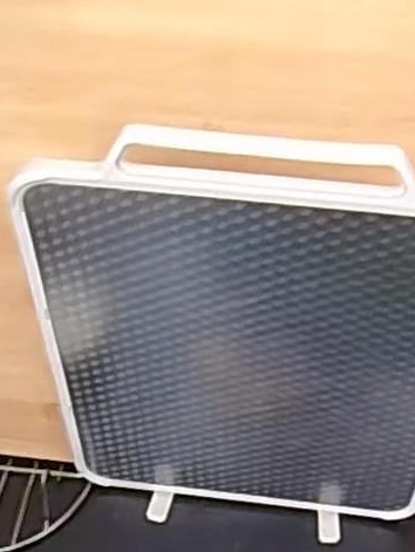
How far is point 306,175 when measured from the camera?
423 mm

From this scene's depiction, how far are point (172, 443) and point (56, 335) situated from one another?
152 mm

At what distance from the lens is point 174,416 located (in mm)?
622

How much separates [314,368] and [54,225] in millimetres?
197

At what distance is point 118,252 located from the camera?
1.594 ft

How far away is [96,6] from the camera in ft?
1.557

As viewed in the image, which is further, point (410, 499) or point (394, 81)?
point (410, 499)

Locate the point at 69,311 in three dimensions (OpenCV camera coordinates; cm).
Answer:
(-9.0, 2.3, 53.6)

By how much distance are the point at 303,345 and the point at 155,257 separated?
4.57 inches

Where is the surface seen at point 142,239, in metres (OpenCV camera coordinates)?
(-0.038, -0.022, 0.476)

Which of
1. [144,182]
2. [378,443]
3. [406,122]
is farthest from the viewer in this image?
[378,443]

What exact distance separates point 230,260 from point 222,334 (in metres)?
0.072

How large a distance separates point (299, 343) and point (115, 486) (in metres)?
0.266

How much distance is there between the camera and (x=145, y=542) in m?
0.672

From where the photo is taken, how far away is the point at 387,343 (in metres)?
0.513

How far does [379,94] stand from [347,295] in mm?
123

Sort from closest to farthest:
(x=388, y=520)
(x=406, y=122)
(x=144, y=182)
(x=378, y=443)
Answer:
(x=144, y=182) → (x=406, y=122) → (x=378, y=443) → (x=388, y=520)

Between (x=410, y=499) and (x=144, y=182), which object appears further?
(x=410, y=499)

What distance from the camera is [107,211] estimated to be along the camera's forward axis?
462 mm

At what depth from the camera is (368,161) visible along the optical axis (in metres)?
0.413

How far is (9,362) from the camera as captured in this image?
0.670m

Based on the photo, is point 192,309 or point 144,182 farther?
point 192,309

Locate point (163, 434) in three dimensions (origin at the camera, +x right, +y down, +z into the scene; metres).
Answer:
(-0.034, 0.125, 0.643)
